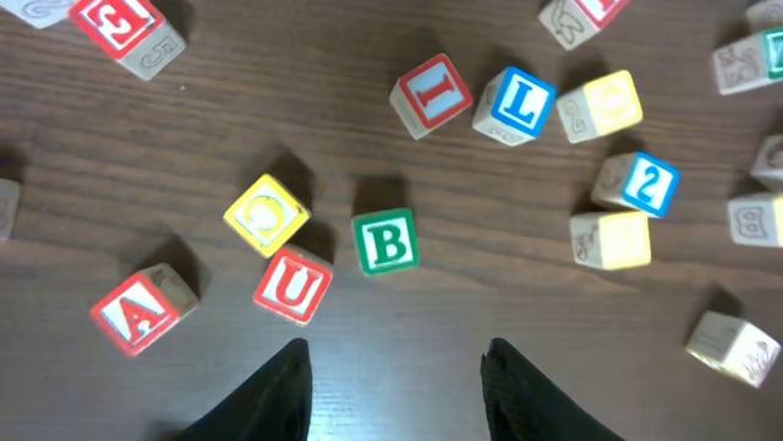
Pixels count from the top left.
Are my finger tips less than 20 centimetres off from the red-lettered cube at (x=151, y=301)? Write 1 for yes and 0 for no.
1
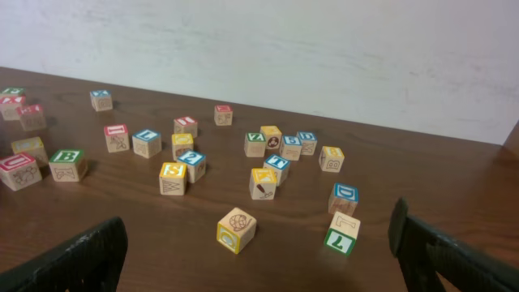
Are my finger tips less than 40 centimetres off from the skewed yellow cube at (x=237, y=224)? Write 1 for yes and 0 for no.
1
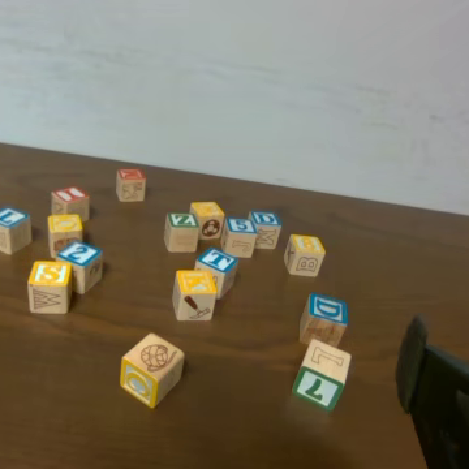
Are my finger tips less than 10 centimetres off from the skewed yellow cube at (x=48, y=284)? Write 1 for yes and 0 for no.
0
